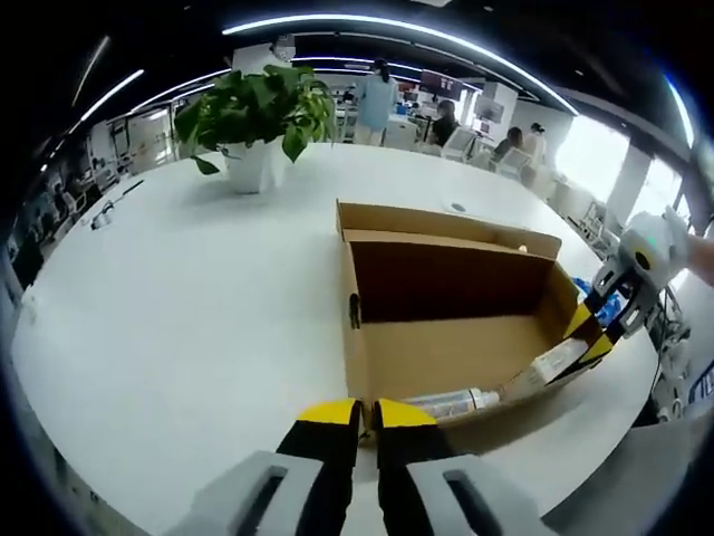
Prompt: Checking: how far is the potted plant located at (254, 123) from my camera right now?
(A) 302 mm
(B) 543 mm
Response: A

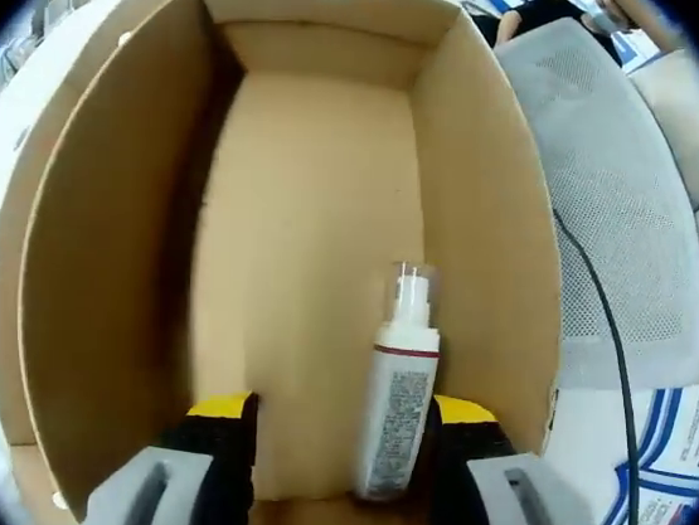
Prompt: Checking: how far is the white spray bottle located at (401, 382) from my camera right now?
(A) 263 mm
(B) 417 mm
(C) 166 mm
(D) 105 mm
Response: D

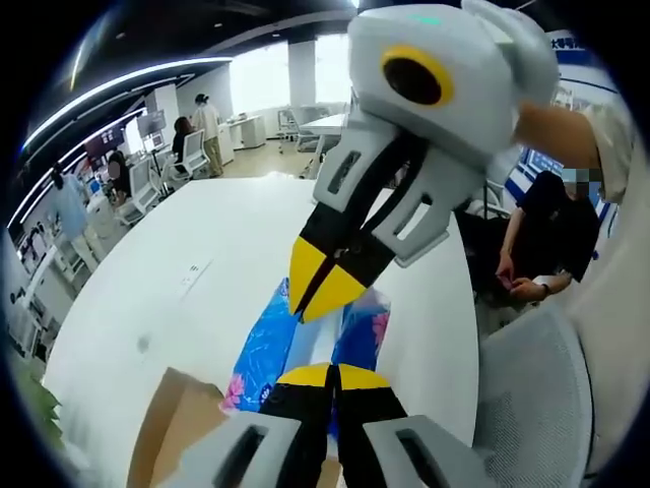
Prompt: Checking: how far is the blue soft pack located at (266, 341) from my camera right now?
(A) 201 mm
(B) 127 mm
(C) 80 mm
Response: B

